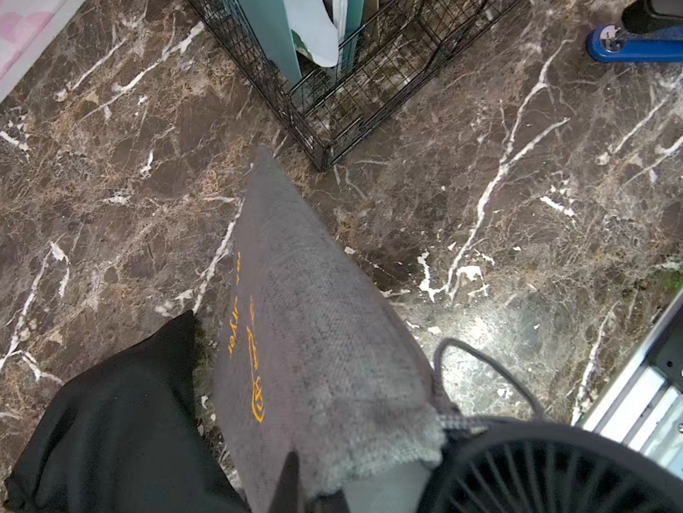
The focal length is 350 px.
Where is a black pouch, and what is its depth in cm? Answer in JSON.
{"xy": [117, 481], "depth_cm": 29.9}
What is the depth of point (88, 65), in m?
0.39
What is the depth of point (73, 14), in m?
0.40
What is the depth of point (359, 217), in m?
0.38
